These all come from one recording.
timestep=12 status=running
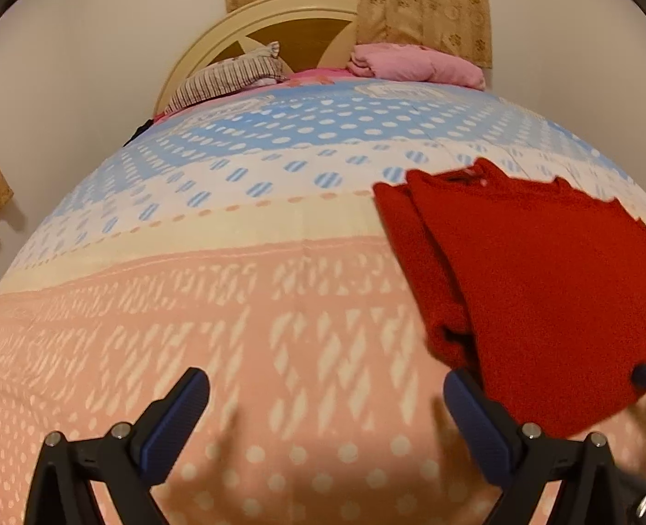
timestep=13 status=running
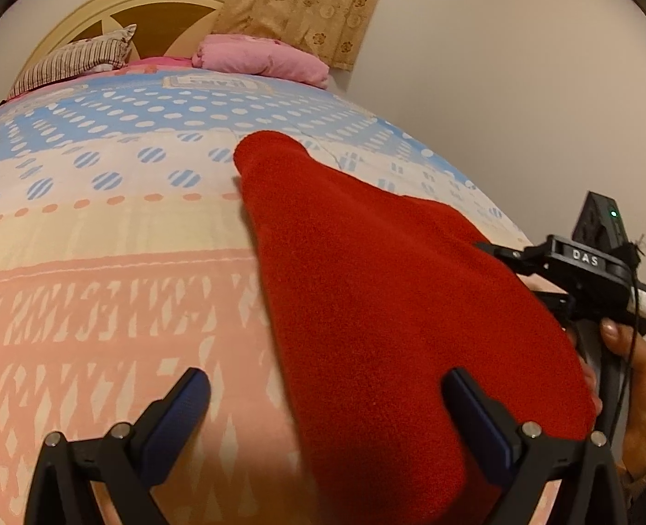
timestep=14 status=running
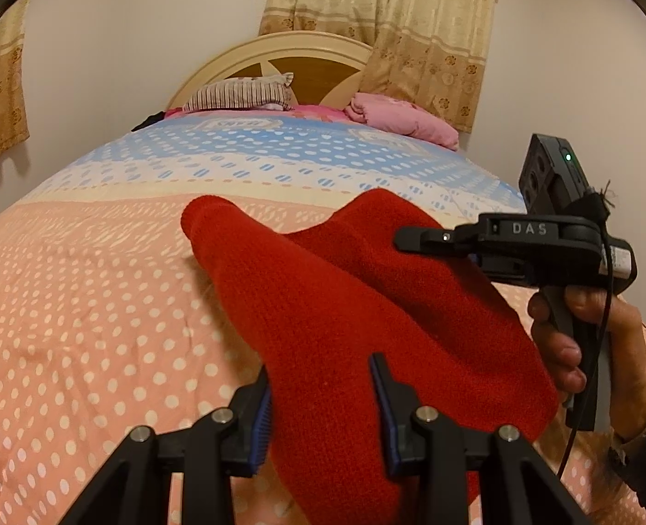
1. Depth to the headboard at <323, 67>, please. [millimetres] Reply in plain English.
Somewhere near 1475 millimeters.
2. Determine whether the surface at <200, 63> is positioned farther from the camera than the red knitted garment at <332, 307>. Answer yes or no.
Yes.
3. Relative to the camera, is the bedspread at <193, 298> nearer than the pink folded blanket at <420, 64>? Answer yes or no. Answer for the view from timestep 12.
Yes.
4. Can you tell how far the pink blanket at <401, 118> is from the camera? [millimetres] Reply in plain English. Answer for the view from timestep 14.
Close to 1244 millimeters.
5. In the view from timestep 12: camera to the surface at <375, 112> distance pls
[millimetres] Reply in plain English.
It's about 524 millimeters away.
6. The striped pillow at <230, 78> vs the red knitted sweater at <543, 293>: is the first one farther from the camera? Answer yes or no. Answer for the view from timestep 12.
Yes.
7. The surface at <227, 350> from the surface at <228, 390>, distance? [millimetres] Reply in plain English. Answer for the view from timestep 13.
Roughly 21 millimeters.
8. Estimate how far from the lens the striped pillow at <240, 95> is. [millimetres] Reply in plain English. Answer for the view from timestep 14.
Looks like 1312 millimeters.
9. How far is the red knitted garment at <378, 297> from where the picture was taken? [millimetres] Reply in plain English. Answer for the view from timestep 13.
119 millimeters.
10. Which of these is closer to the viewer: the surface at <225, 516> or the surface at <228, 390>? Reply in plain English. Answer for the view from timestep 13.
Pretty sure it's the surface at <225, 516>.
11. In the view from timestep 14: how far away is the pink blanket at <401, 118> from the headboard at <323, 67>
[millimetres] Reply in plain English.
roughly 679 millimeters
